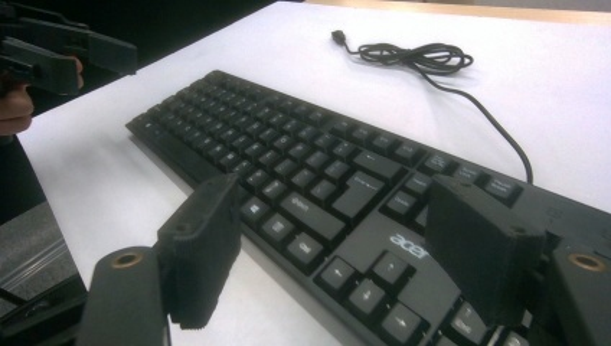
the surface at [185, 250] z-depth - 6.7cm
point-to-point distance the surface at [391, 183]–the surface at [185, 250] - 15.4cm
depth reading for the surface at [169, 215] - 24.7cm
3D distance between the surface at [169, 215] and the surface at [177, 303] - 19.5cm
